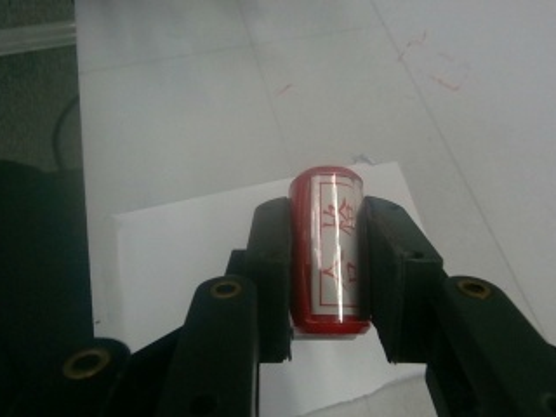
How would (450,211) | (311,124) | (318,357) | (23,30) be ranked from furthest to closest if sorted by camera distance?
(23,30) > (311,124) > (450,211) > (318,357)

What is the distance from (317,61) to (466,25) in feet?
0.370

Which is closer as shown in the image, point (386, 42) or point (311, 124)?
point (311, 124)

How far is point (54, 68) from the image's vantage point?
991 mm

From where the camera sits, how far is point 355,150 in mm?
211

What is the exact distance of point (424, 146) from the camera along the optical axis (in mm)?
213

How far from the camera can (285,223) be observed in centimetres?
9.1

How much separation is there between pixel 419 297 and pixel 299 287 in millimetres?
27

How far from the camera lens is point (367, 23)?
0.253m

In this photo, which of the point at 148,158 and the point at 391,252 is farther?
the point at 148,158

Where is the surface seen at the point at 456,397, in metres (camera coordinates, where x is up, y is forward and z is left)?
(-0.033, 0.064, -0.031)

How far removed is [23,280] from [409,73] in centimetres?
29.0

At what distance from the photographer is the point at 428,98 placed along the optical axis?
0.228m

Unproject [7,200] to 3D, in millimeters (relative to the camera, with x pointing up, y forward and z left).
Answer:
(6, 287, 201)

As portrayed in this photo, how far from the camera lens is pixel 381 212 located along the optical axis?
0.090 meters

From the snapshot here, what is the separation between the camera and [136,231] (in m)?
0.185

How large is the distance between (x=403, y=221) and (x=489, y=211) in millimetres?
139

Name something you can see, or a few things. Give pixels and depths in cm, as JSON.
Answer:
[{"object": "small red stamp", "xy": [327, 252], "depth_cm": 8.8}]
